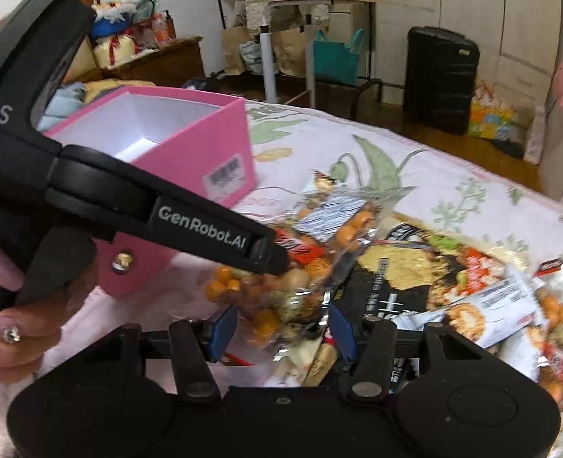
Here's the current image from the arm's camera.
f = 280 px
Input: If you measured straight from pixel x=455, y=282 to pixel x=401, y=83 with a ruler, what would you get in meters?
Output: 1.598
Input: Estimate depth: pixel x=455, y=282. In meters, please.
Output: 0.162
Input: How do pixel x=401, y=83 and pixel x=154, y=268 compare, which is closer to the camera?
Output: pixel x=154, y=268
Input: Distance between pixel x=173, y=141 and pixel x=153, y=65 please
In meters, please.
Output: 1.117
